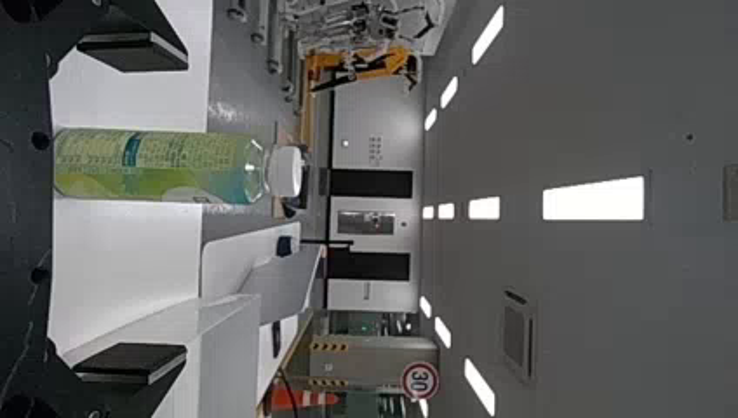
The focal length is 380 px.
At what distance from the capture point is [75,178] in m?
0.278

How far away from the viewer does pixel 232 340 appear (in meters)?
0.544

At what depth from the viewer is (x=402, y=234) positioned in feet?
25.448

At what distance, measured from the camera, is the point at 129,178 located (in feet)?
0.906

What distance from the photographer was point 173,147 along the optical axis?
0.276 meters

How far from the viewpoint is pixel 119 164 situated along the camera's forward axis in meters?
0.274

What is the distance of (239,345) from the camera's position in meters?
0.544

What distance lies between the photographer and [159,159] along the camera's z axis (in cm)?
27.3

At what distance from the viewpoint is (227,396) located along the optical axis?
1.778ft
